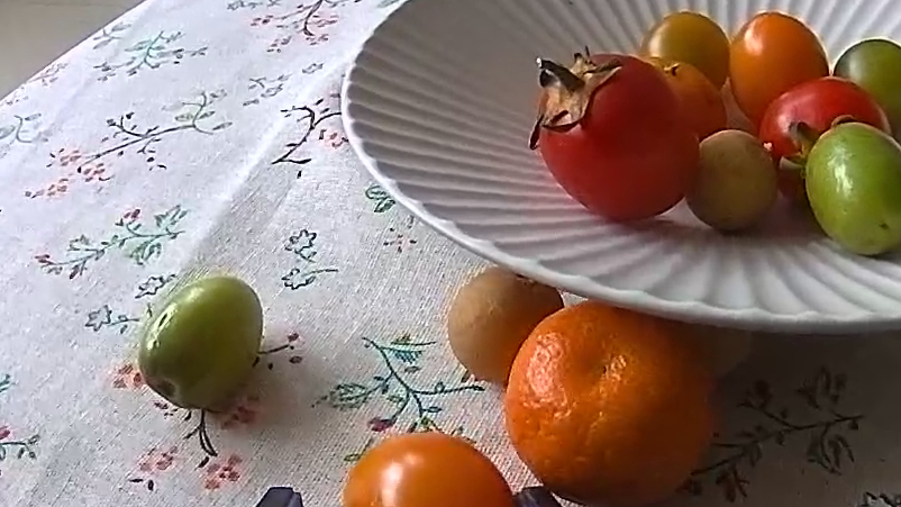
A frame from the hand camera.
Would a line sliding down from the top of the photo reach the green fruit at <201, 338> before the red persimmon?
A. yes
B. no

B.

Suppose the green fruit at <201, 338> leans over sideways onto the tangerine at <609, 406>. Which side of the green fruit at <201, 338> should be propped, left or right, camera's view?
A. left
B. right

B.

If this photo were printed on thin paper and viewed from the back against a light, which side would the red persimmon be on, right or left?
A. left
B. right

A.

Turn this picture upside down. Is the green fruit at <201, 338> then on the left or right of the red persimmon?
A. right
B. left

A.

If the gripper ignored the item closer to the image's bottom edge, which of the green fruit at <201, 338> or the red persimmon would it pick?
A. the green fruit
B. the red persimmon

B.

